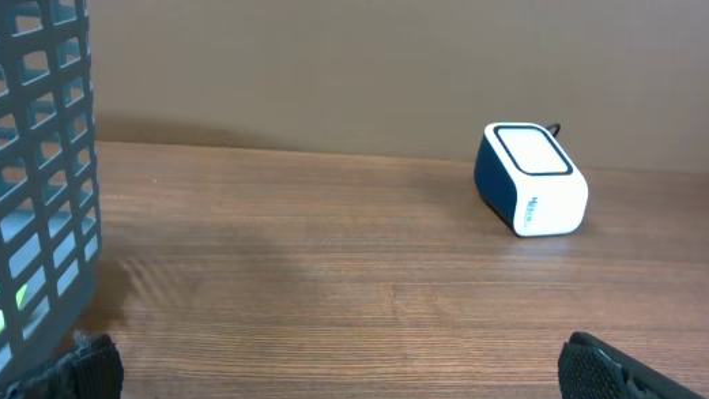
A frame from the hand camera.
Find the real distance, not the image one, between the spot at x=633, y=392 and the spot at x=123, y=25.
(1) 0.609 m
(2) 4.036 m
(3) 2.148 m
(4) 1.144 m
1
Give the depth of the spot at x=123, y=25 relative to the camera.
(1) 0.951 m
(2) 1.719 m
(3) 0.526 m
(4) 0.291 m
3
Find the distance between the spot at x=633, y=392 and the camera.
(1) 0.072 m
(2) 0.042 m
1
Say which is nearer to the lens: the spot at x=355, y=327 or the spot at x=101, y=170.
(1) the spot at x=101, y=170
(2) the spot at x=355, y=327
2
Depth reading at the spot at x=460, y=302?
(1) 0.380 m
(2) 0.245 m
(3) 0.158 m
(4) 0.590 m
1
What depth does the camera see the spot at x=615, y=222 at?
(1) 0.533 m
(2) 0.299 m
1
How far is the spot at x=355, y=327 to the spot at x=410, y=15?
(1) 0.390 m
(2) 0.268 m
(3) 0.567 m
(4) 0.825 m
1
